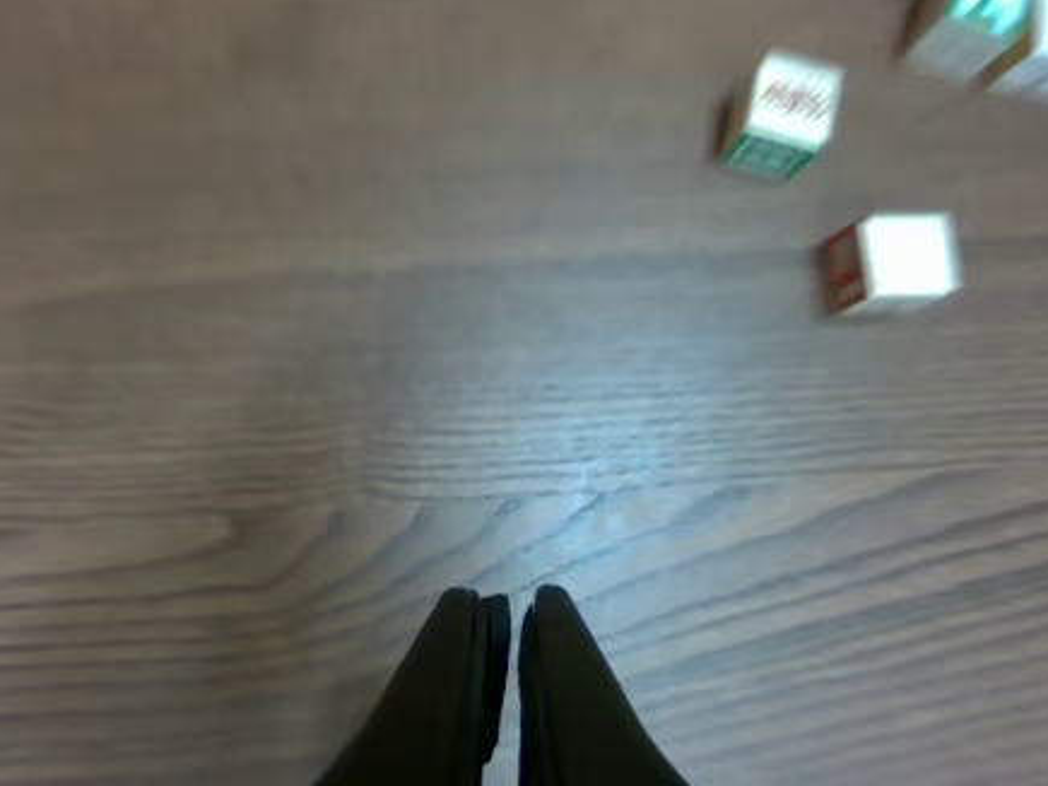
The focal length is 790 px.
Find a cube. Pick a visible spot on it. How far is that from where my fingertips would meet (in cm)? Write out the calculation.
Where the fingertips would meet: pixel (476, 631), depth ≈ 9.5 cm
Cube: pixel (892, 256), depth ≈ 27.1 cm
Ahead = object depth - fingertip depth = 27.1 - 9.5 = 17.6 cm
Right of the fingertips ≈ 14.3 cm
Down from the fingertips ≈ -6.7 cm
Straight-line distance = sqrt(ahead^2 + right^2 + down^2) = sqrt(17.6^2 + 14.3^2 + (-6.7)^2) = 23.6 cm
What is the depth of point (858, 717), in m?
0.268
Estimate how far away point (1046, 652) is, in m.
0.276
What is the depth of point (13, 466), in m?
0.268
